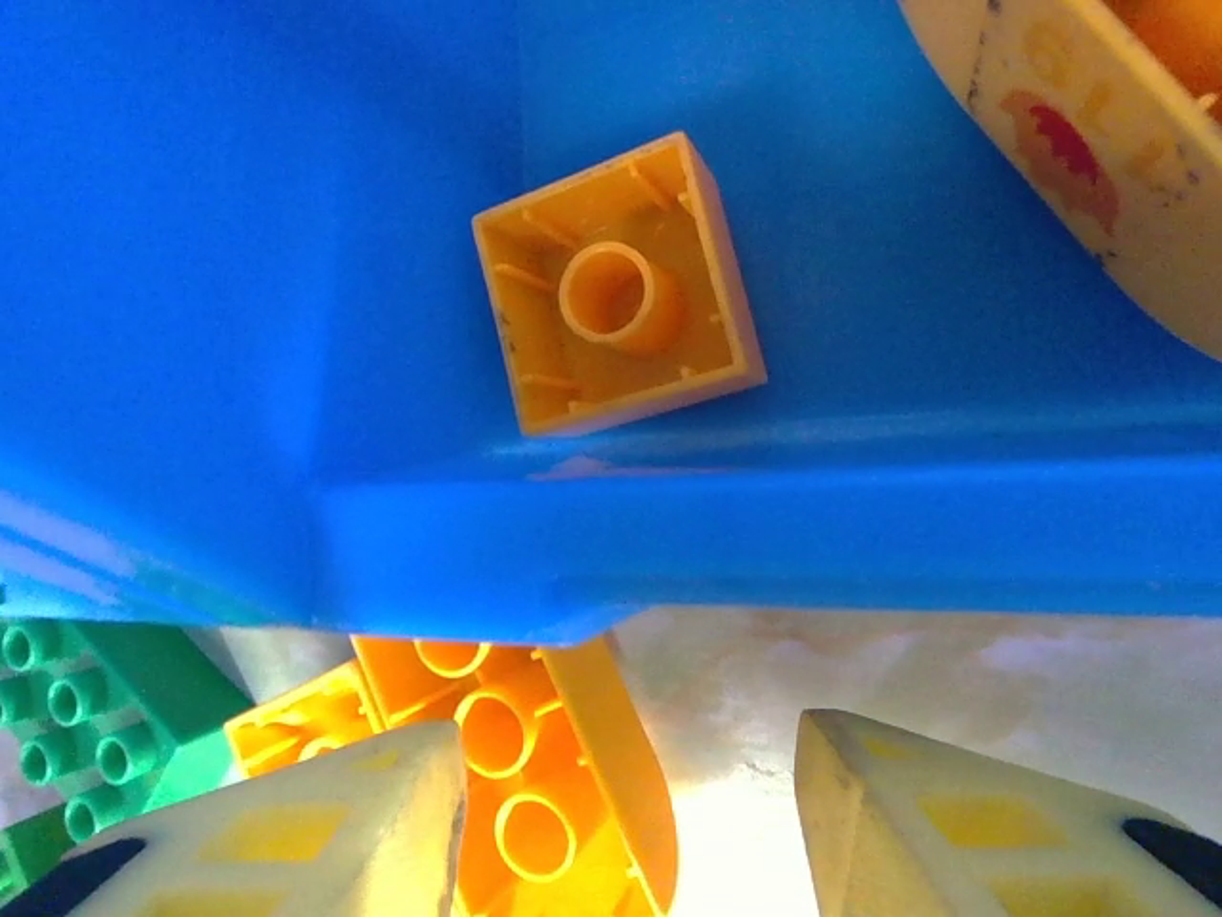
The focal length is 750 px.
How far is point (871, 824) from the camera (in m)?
0.07
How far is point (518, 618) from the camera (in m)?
0.07
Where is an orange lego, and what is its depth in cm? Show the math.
Pixel: (617, 295)
Edge pixels: (584, 173), (647, 415)
Size in the image = √((647 - 584)² + (415 - 173)²) = 250 px
Physical size ≈ 3.4 cm
Depth = focal length · physical size / size in the image = 750 · 3.4 / 250 = 10.2 cm
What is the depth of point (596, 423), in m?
0.11
